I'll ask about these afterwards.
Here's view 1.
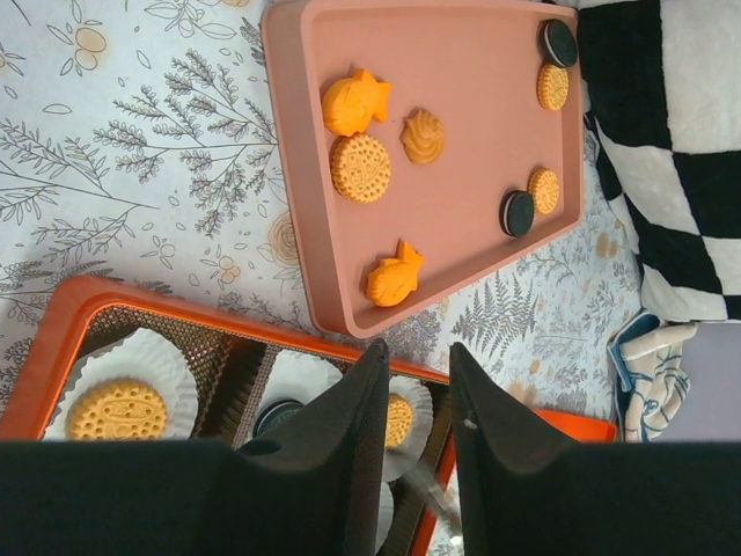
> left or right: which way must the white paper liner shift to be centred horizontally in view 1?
right
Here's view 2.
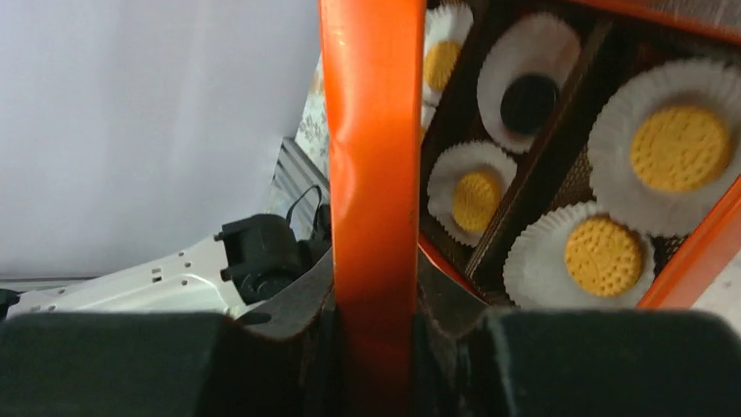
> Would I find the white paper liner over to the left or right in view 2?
right
